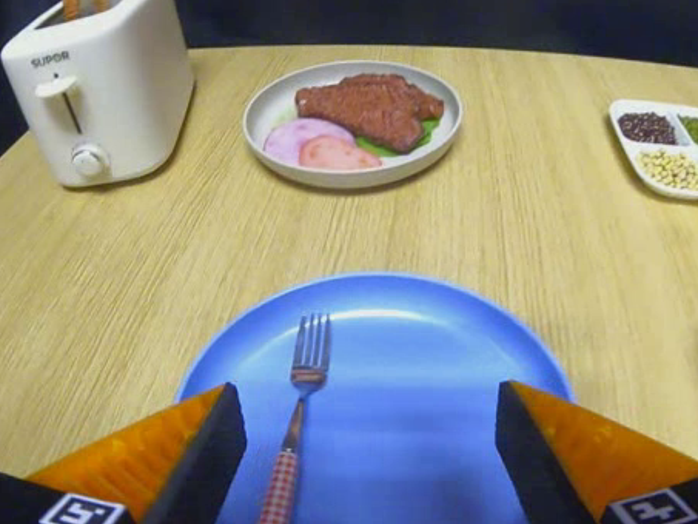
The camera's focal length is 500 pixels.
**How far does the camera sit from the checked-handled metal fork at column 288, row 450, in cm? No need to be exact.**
22

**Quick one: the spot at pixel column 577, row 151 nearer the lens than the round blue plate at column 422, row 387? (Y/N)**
N.

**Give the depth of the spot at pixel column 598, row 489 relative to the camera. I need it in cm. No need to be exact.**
9

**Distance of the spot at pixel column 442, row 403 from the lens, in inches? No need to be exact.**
10

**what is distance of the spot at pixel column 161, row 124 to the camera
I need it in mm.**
408

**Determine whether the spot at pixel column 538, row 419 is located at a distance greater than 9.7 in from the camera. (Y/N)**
N.

